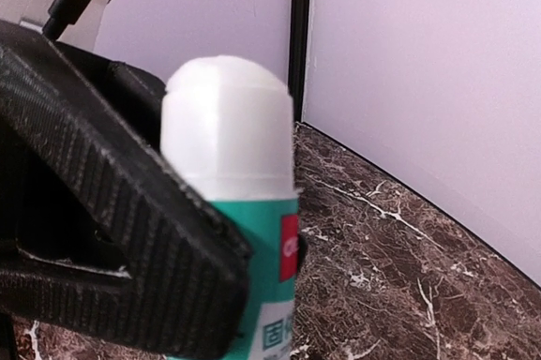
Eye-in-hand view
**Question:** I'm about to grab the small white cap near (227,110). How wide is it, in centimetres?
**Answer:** roughly 2.0 centimetres

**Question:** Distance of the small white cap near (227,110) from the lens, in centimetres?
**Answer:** roughly 4.3 centimetres

